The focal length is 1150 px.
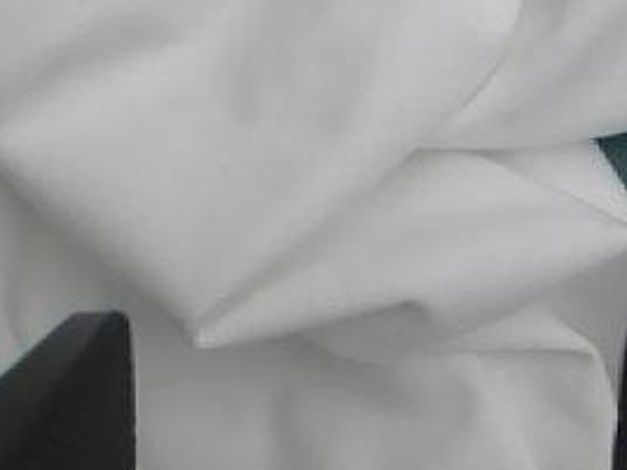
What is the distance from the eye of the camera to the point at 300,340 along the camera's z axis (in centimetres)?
23.3

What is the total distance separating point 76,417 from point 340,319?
4.81 inches

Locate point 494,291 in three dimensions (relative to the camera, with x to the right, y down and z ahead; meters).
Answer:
(0.035, 0.011, 0.222)

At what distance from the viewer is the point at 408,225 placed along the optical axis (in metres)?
0.225

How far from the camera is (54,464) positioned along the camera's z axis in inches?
3.91

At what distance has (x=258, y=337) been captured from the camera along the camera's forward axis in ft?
0.728

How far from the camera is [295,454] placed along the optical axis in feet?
0.758

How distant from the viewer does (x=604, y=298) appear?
0.229 m

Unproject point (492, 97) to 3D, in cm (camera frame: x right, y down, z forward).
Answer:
(3.6, -2.8, 23.0)

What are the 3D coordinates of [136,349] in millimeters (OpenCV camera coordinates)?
(-35, 22, 235)

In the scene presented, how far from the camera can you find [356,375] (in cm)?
23.2

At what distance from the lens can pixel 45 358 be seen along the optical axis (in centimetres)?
10.8

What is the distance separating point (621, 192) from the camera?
0.232 m
